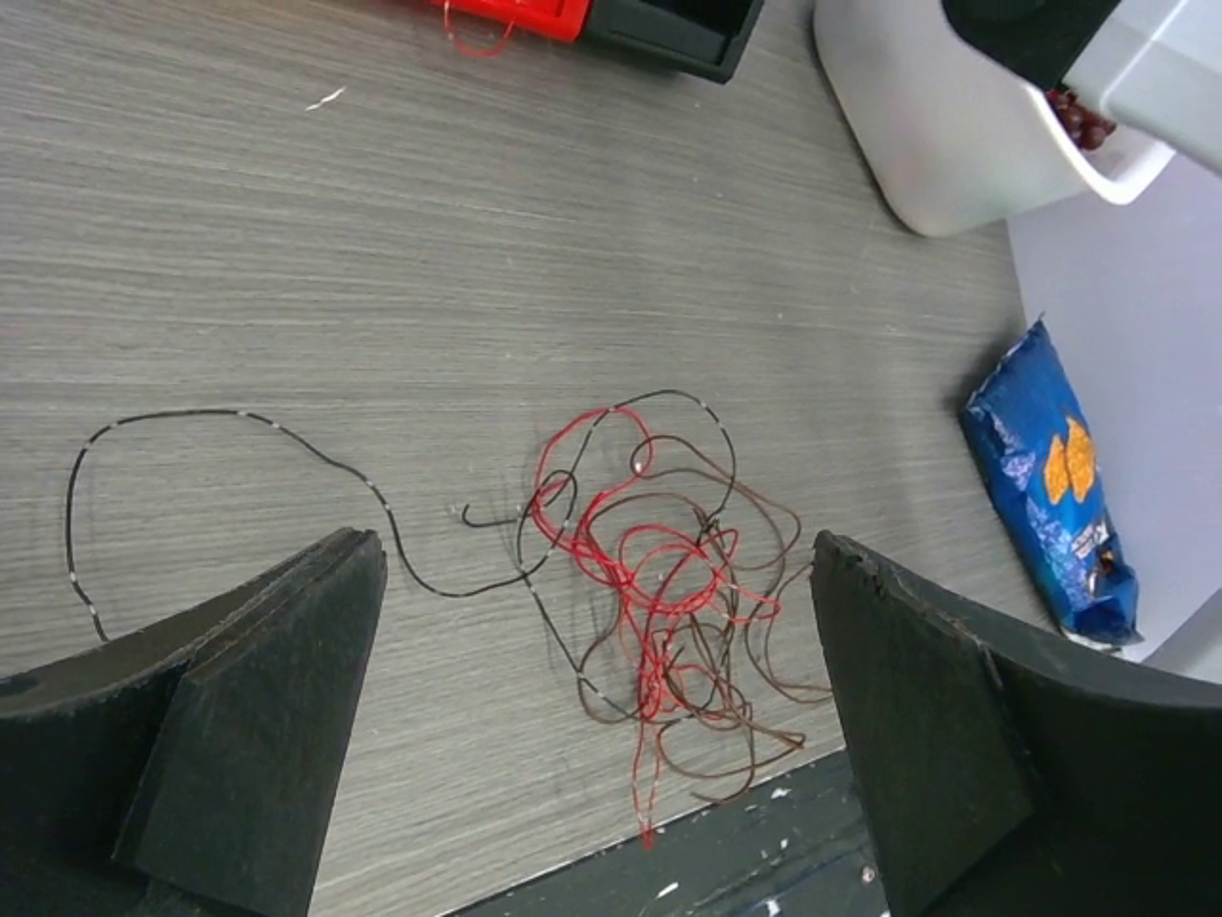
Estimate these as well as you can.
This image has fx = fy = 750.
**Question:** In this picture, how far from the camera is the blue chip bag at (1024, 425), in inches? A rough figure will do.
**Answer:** Looks like 24 inches.

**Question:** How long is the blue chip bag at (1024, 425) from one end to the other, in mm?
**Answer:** 267 millimetres or so.

